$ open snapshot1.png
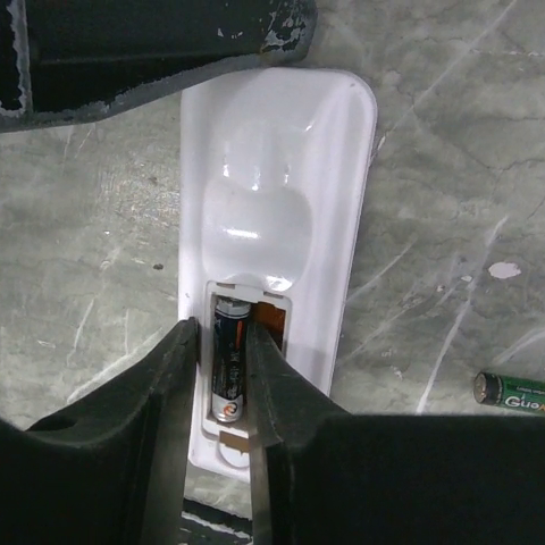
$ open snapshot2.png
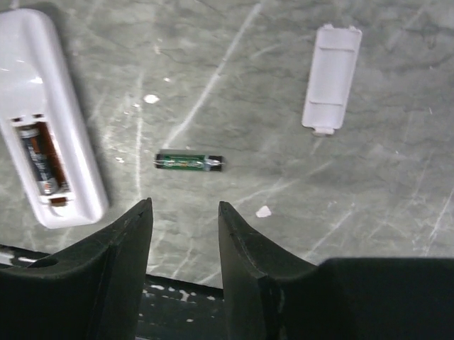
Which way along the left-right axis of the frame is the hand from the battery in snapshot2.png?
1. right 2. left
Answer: 1
